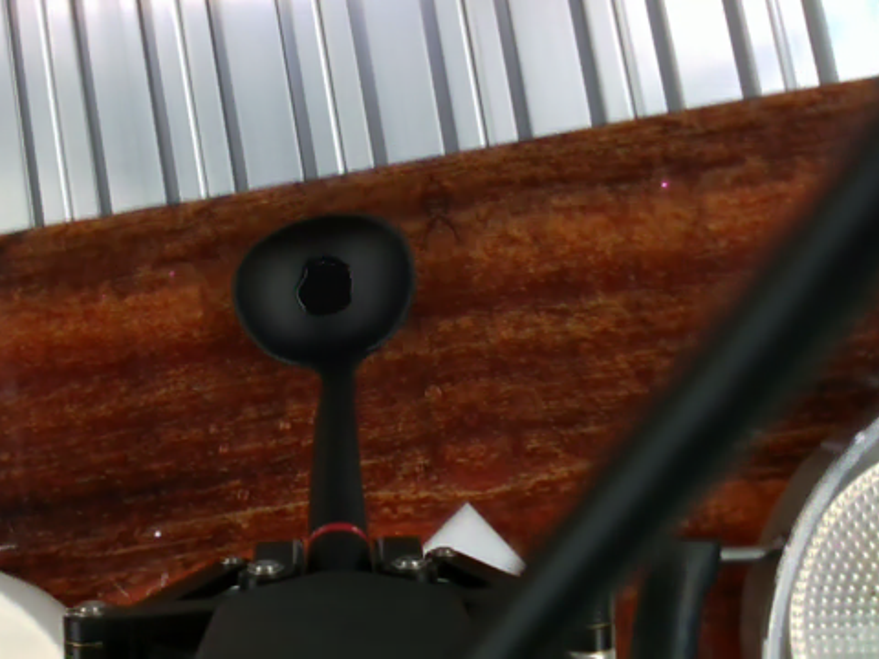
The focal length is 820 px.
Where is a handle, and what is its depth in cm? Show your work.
Location: (680, 577)
Opposite edges: (642, 591), (702, 607)
Size in the image = sqrt((702 - 642)^2 + (607 - 591)^2) = 62 px
Physical size: about 2.4 cm
Distance from the camera = focal length * physical size / size in the image = 820 * 2.4 / 62 = 31.7 cm
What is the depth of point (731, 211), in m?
0.442
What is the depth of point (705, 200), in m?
0.443
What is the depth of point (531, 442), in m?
0.443
